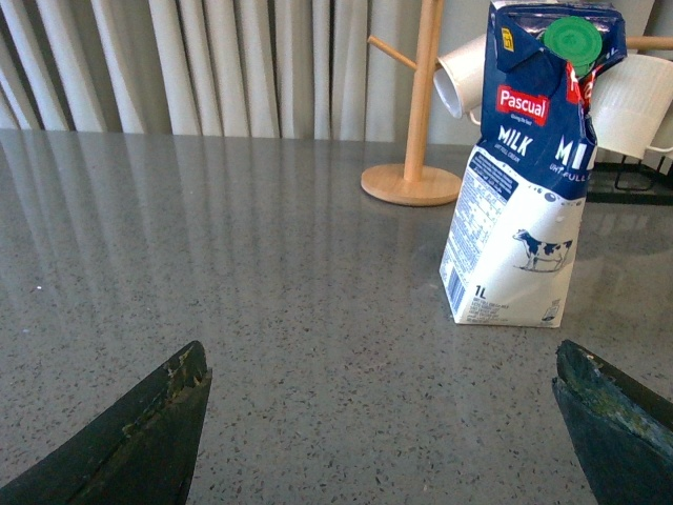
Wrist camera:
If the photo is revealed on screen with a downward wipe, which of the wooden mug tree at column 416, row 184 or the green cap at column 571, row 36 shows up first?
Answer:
The green cap
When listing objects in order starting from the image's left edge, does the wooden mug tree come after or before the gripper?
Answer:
After
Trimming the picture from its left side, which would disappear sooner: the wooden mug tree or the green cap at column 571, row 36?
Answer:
The wooden mug tree
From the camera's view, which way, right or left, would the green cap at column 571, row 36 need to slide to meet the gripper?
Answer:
Left
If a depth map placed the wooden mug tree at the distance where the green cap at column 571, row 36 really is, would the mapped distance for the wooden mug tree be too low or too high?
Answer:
Too low
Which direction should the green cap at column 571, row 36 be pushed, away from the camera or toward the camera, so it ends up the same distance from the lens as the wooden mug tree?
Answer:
Away from the camera
